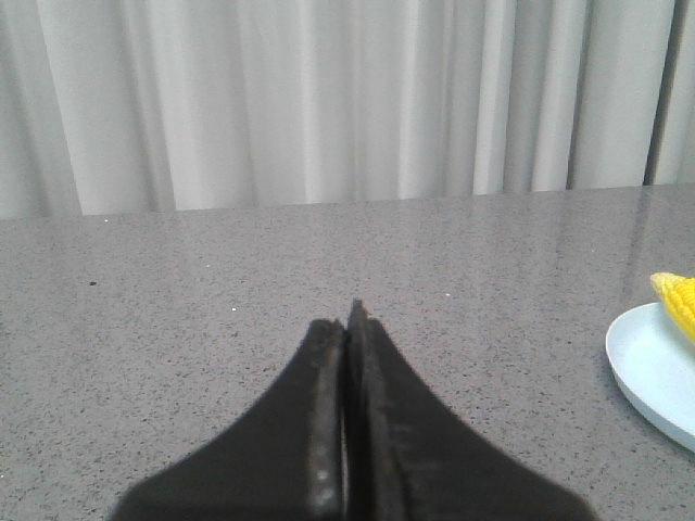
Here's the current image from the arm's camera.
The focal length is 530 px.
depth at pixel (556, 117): 73.6 cm.
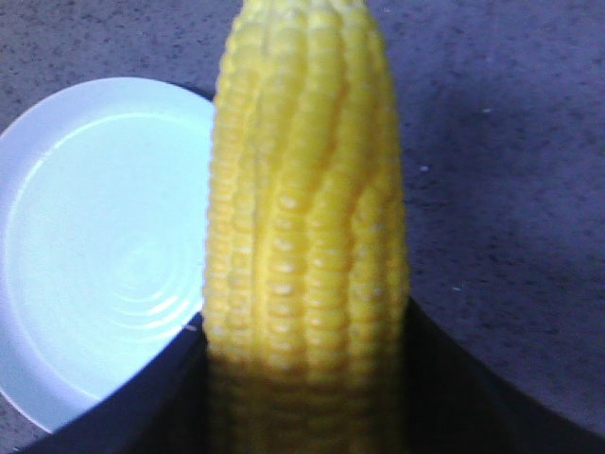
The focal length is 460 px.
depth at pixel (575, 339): 21.3 cm.
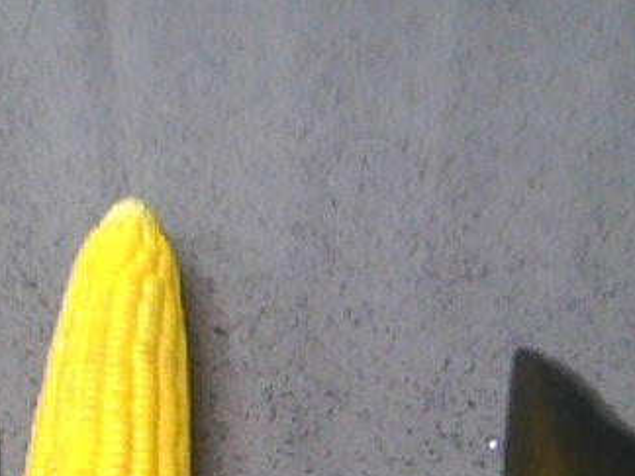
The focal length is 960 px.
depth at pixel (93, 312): 32.9 cm.
